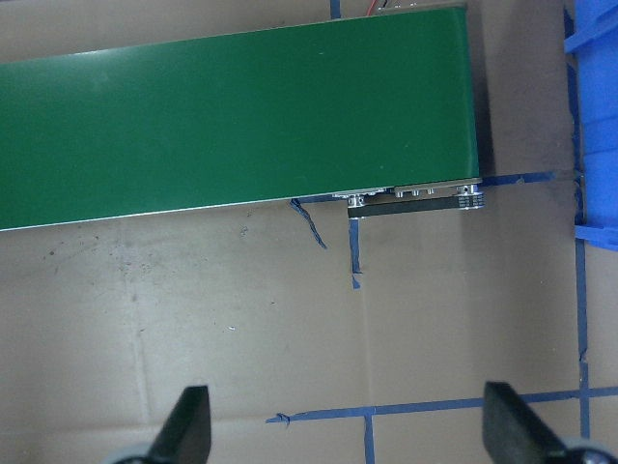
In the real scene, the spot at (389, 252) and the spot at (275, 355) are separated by 16.8 cm, point to point.
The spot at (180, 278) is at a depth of 48.9 cm.
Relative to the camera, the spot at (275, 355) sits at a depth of 49.4 cm.
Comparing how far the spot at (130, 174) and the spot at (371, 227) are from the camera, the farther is the spot at (371, 227).
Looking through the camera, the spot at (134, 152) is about 40.8 cm away.
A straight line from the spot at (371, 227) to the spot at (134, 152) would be 24.5 cm long.
